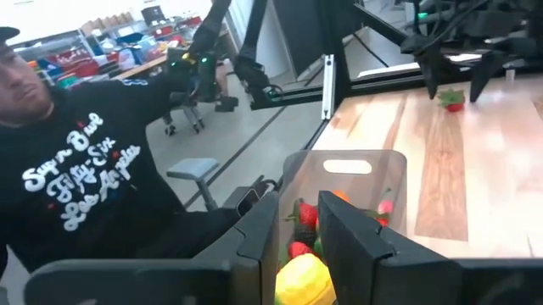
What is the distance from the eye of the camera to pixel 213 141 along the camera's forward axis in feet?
10.131

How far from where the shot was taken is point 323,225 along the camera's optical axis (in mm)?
97

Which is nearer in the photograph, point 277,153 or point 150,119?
point 150,119

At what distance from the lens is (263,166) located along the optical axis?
2.228m

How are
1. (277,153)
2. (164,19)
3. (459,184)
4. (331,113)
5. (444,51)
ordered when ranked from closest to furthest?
(459,184) → (444,51) → (331,113) → (277,153) → (164,19)

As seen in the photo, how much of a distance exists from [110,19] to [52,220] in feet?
14.271

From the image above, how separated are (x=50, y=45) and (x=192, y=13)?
1944mm

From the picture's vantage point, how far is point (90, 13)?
151.99 inches

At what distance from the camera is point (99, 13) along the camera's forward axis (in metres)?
3.925

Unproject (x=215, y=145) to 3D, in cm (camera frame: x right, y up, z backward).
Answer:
(-62.0, 9.9, -300.3)

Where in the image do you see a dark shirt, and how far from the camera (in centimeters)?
(86,179), 69.7 centimeters

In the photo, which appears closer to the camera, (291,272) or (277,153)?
(291,272)

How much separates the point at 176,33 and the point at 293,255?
4357 mm

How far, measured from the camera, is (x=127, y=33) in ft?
13.216

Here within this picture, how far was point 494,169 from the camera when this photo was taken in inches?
12.59

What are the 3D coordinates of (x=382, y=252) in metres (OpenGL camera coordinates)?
(0.024, -0.022, -0.060)

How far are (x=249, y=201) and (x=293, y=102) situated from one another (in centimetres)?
43.9

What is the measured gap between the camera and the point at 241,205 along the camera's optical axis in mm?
339
